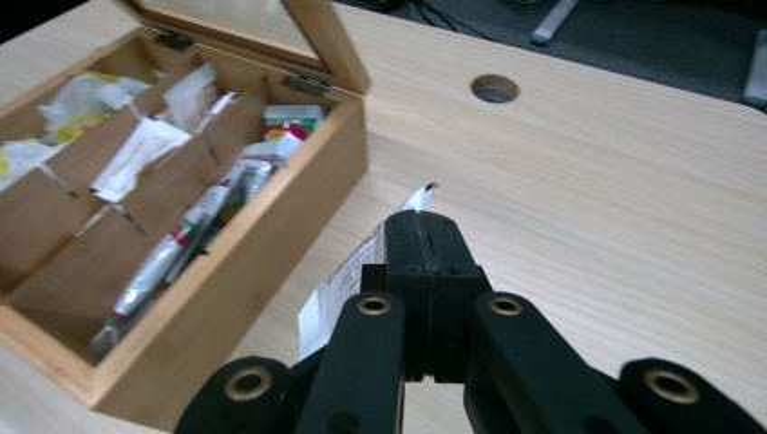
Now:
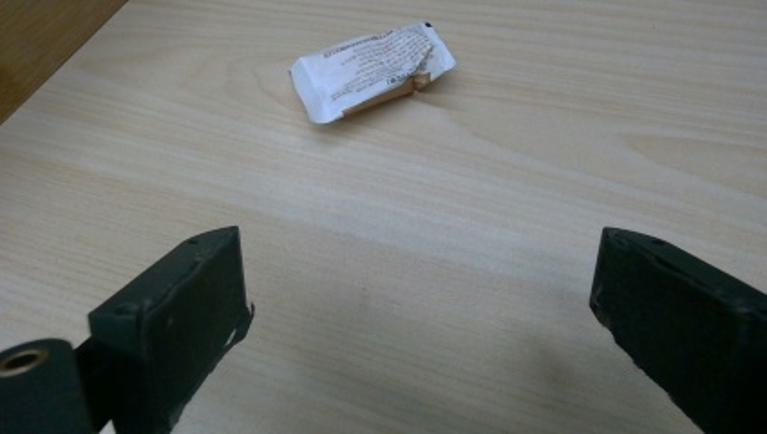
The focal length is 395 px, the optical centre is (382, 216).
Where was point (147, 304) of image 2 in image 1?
on the gripper
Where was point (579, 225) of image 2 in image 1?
out of view
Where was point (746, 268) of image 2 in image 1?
out of view
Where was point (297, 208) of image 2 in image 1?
out of view
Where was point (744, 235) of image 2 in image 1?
out of view
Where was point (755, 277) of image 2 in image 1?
out of view
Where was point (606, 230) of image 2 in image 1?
on the gripper
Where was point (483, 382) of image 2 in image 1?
out of view
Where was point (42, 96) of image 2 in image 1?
[272, 308]
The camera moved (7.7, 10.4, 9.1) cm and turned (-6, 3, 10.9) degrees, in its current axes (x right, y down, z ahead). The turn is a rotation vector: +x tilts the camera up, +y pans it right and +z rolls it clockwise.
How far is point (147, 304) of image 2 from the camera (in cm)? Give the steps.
Match in image 1: it moves with the camera, so can't triangulate
Depth by eye: about 5.8 cm
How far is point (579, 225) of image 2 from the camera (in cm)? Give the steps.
Match in image 1: out of view, so can't triangulate
Depth by eye: about 13.1 cm
